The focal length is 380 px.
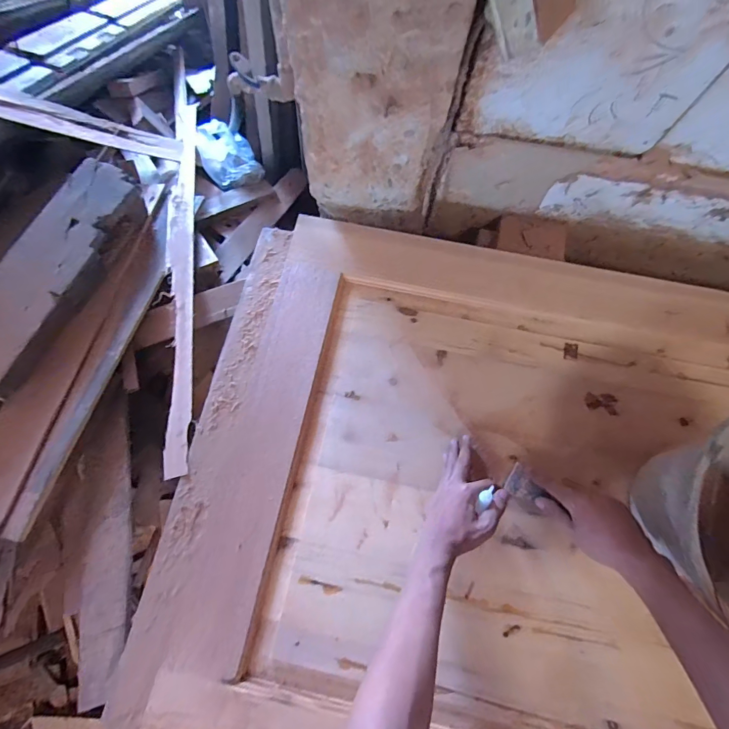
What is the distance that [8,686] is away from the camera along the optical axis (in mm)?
1054

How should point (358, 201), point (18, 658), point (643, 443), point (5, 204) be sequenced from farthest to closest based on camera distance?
1. point (18, 658)
2. point (5, 204)
3. point (358, 201)
4. point (643, 443)

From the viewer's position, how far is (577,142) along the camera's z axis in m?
0.62

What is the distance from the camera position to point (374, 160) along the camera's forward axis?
2.053ft

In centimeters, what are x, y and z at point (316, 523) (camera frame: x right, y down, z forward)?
(-7.0, 23.1, 55.6)

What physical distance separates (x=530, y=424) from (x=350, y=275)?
38.7cm

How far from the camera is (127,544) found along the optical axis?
0.64 m

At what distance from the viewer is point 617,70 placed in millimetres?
510

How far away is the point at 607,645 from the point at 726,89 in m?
0.76

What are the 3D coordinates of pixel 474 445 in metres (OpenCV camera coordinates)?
(0.170, 0.124, 0.589)

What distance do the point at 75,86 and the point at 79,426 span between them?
877mm

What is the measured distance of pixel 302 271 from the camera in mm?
666

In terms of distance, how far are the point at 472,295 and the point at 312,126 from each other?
38.1 centimetres

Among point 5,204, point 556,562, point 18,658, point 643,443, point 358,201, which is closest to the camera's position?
point 556,562

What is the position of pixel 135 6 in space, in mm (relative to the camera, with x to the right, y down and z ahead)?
(-815, -1276, 1360)

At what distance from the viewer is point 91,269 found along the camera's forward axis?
0.73 m

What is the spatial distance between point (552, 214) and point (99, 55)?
50.65 inches

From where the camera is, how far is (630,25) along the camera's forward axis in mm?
462

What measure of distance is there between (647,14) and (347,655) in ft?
2.87

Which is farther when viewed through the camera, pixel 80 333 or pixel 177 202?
pixel 177 202

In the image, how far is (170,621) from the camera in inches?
20.82

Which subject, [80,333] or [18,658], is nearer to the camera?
[80,333]
